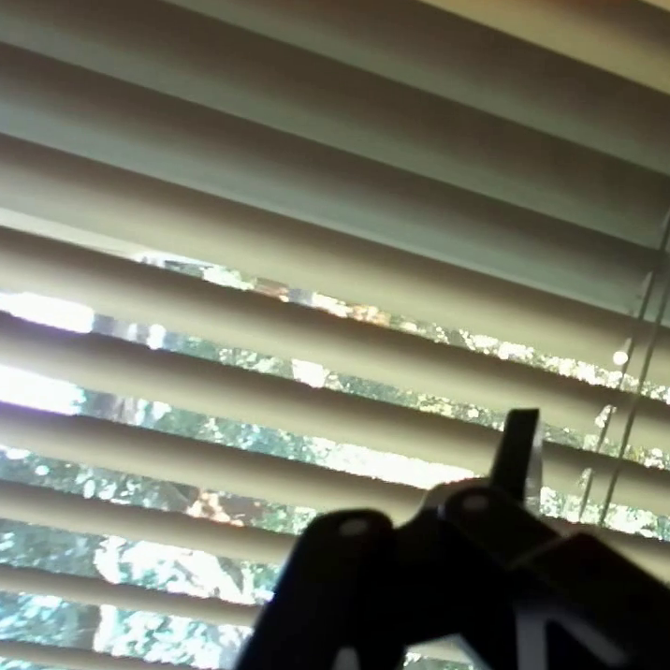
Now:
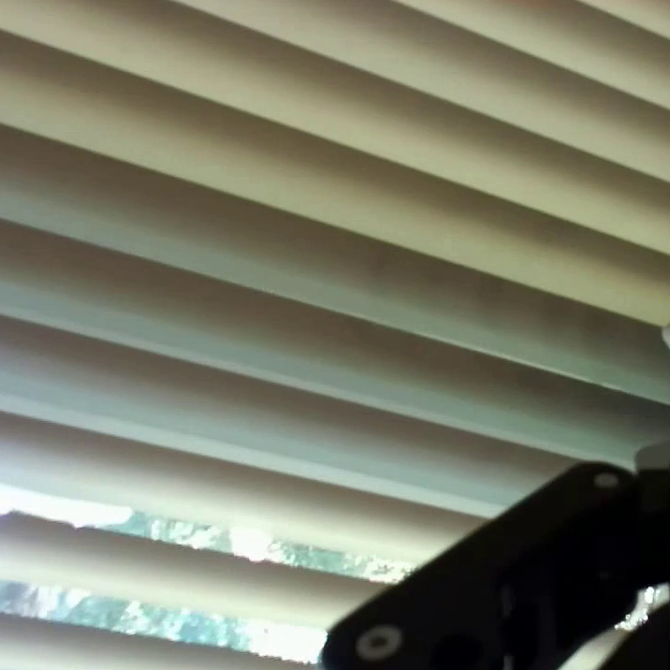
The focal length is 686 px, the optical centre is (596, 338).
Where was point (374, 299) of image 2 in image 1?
[337, 35]
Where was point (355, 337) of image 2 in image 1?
[318, 74]
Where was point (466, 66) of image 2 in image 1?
out of view
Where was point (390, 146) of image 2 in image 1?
out of view
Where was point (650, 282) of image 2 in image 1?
[632, 32]
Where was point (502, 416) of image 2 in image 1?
[470, 168]
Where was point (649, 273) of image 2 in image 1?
[631, 22]
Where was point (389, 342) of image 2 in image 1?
[354, 82]
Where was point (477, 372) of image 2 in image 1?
[445, 120]
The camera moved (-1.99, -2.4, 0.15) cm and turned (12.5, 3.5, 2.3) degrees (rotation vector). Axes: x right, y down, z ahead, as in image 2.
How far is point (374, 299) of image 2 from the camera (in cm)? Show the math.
In image 1: (337, 35)
Lens distortion: small
Without the rotation = (337, 35) rotated by (-12.5, -3.5, -2.3) degrees = (298, 206)
Parallax in y = 206 - 299 = -93 px
Pixels from centre = 206 - 338 = -132 px
Depth = (focal length * move down - pixels from centre * move ahead) / parallax = (686 * (-2.4) - (-132) * 0.15) / (-93) = (-1646.4 - (-19.8)) / (-93) = -1626.6 / (-93) = 17.5 cm
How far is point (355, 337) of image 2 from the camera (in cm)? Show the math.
In image 1: (318, 74)
Lens distortion: small
Without the rotation = (318, 74) rotated by (-12.5, -3.5, -2.3) degrees = (278, 242)
Parallax in y = 242 - 337 = -95 px
Pixels from centre = 242 - 338 = -96 px
Depth = (focal length * move down - pixels from centre * move ahead) / parallax = (686 * (-2.4) - (-96) * 0.15) / (-95) = (-1646.4 - (-14.4)) / (-95) = -1632 / (-95) = 17.2 cm
